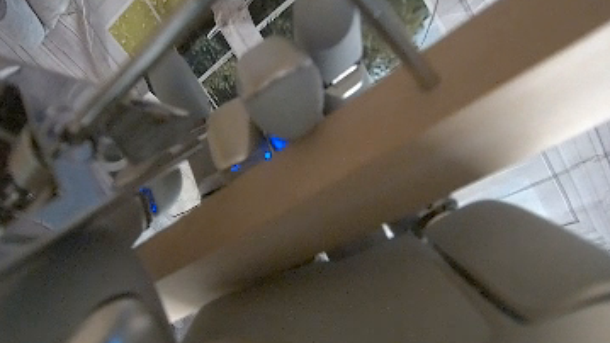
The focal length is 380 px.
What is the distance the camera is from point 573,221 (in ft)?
1.727

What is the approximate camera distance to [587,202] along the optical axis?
0.508 meters

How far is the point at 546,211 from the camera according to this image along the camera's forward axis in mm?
519

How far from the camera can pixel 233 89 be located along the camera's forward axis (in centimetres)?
45.9

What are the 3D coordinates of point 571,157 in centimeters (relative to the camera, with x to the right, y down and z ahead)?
(29.4, -1.5, 46.8)

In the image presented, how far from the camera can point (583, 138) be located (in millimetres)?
453

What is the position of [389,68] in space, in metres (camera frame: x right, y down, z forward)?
(0.082, -0.095, 0.391)

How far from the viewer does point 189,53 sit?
0.455m

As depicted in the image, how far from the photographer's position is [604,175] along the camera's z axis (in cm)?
48.2

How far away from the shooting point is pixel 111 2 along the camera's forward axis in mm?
460

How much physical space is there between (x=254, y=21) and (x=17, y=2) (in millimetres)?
378

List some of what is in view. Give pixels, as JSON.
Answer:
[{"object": "bar", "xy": [435, 123]}]
